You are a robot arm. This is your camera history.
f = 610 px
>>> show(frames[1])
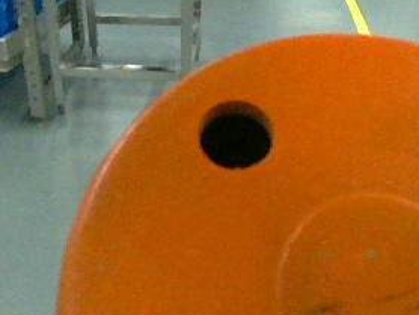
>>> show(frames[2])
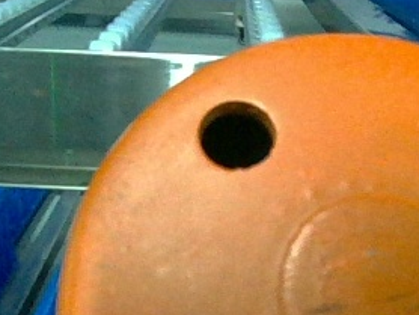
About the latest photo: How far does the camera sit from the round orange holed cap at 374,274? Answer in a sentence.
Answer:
It's 68 millimetres away.
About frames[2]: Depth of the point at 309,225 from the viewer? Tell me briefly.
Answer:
Roughly 70 millimetres.
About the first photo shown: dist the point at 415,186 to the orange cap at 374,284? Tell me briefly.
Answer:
About 14 millimetres, straight-line.
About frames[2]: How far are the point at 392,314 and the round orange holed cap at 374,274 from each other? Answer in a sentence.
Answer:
My estimate is 5 millimetres.
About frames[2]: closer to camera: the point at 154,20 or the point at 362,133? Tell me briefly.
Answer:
Looks like the point at 362,133.
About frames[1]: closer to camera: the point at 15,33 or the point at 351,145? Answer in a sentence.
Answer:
I'd say the point at 351,145.
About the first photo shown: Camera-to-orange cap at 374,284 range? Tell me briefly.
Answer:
68 millimetres.
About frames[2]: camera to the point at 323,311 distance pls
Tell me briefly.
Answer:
Maybe 68 millimetres.
